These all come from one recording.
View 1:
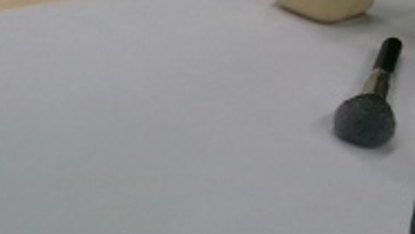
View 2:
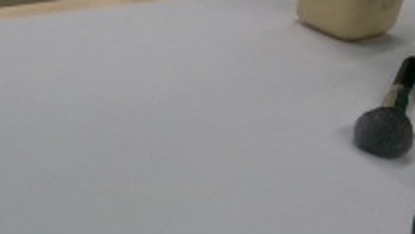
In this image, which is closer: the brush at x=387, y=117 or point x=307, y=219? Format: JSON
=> {"estimate": "point x=307, y=219"}
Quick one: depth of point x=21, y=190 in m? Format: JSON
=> {"estimate_m": 0.241}
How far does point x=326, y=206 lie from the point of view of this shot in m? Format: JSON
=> {"estimate_m": 0.267}
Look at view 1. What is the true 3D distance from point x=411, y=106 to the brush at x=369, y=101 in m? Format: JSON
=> {"estimate_m": 0.073}
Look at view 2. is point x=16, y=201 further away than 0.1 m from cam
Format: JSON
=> {"estimate": true}
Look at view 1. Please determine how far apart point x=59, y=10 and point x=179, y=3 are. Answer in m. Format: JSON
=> {"estimate_m": 0.122}
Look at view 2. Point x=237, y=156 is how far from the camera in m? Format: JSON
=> {"estimate_m": 0.295}
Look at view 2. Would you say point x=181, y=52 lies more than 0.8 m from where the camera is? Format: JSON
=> {"estimate": false}
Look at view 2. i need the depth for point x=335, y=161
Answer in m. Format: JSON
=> {"estimate_m": 0.308}
